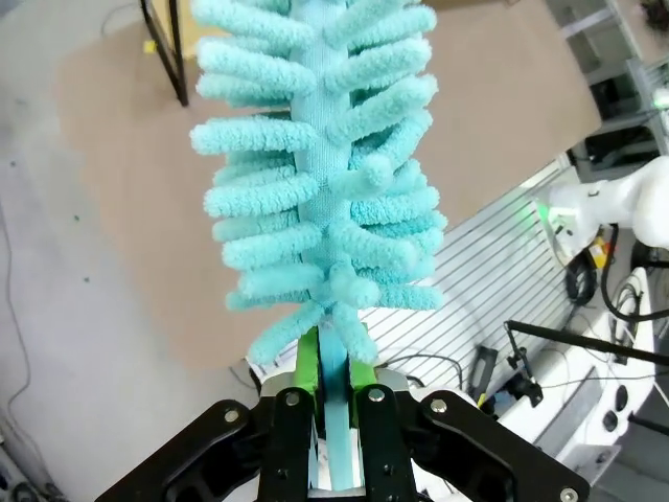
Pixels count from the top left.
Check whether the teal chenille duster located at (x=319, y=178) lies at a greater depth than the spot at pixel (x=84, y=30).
No.
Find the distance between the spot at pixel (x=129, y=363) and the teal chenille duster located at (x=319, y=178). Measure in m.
About 1.547 meters.
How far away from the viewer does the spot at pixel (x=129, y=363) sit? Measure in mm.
About 1330 millimeters.
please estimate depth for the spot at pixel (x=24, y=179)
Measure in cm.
About 116.9 centimeters.
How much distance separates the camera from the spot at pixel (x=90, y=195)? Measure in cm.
About 50.1 centimeters.
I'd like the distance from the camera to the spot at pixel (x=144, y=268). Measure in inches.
About 21.1 inches.
